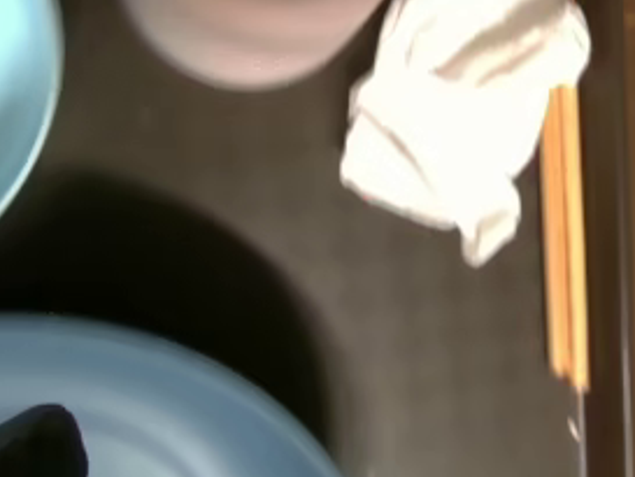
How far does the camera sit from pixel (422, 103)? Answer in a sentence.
Pixel (422, 103) sits 22.5 centimetres from the camera.
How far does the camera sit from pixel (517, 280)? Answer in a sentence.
Pixel (517, 280) sits 26.4 centimetres from the camera.
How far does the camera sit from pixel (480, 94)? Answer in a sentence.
Pixel (480, 94) sits 22.2 centimetres from the camera.
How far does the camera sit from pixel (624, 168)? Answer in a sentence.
Pixel (624, 168) sits 26.2 centimetres from the camera.
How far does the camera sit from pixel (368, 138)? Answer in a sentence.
Pixel (368, 138) sits 22.9 centimetres from the camera.
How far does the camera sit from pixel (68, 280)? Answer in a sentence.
Pixel (68, 280) sits 24.1 centimetres from the camera.
